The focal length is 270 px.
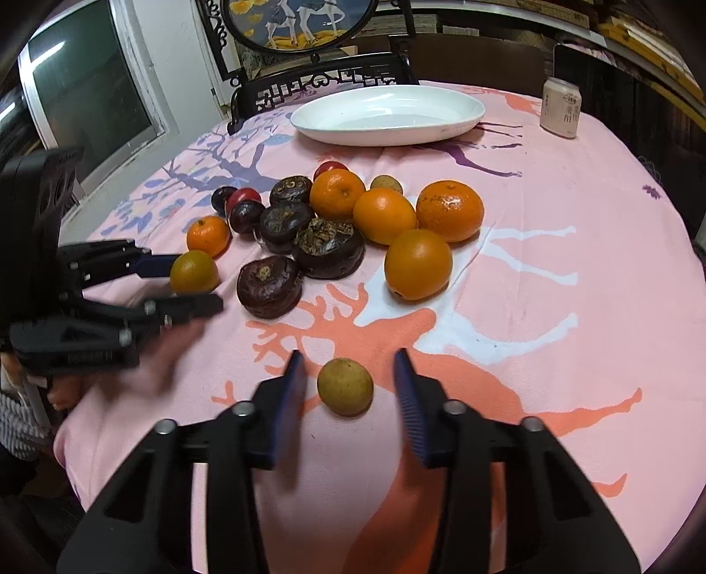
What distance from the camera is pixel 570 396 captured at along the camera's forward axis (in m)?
0.091

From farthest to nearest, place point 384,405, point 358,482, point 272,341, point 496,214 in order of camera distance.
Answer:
point 496,214 > point 272,341 > point 384,405 > point 358,482

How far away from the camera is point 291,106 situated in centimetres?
46.3

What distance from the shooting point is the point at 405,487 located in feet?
0.291

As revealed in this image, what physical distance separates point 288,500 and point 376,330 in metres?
0.095

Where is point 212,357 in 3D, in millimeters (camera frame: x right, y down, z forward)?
(-81, 41, 143)

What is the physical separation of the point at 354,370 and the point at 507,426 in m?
0.064

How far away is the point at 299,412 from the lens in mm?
117

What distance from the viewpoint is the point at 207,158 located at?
1.255 ft

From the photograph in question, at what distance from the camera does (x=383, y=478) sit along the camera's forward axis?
0.093 m

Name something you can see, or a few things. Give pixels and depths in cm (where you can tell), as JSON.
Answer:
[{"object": "small tan longan", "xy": [345, 386], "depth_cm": 10.4}, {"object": "small can", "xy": [561, 107]}]

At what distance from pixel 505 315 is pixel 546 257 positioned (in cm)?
6.0

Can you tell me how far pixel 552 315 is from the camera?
0.391 feet

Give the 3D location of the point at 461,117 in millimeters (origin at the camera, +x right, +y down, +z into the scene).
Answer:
(148, -226, 284)

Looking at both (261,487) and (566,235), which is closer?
(261,487)

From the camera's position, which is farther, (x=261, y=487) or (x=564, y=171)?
(x=564, y=171)

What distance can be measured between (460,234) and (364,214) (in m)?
0.060

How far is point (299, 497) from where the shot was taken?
0.091 m
